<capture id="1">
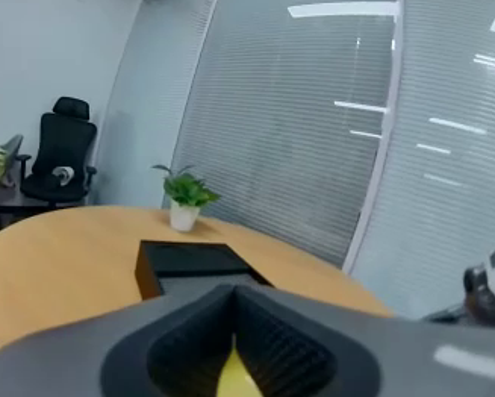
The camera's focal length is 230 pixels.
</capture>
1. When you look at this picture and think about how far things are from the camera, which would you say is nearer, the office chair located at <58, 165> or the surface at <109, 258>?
That's the surface at <109, 258>.
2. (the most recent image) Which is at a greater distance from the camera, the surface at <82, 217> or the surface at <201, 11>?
I'd go with the surface at <201, 11>.
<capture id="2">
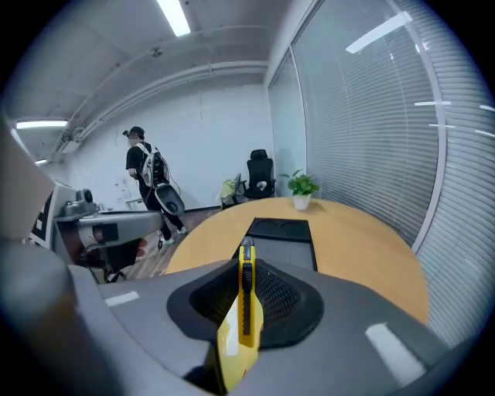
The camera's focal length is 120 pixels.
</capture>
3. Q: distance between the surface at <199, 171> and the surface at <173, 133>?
About 105.2cm.
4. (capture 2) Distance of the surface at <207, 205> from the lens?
Around 266.9cm.
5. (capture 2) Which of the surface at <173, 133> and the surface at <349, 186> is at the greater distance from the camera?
Farther: the surface at <173, 133>
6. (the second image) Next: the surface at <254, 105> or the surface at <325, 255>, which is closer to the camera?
It looks like the surface at <325, 255> is nearer.
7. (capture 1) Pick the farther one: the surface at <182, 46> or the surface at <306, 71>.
The surface at <182, 46> is more distant.
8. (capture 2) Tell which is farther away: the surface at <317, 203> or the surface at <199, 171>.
That would be the surface at <199, 171>.
